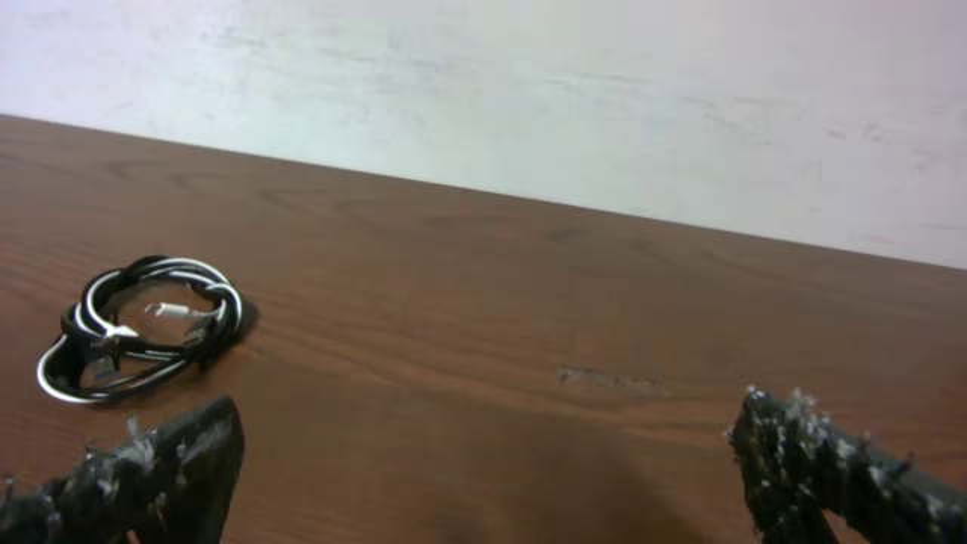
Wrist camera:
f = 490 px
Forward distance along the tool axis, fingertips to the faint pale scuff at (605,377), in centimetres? 21.7
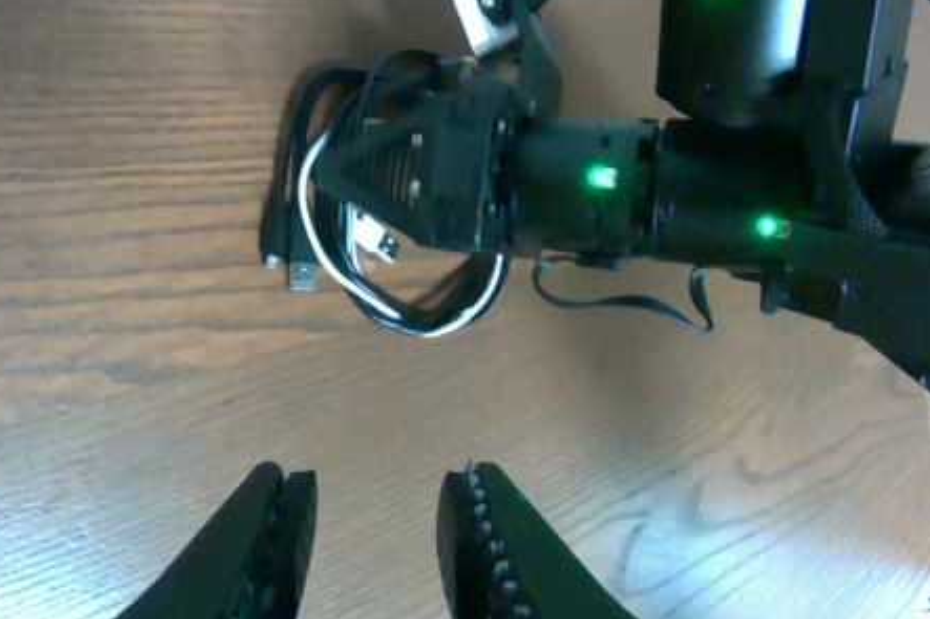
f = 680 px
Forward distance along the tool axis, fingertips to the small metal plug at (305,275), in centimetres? 22.5
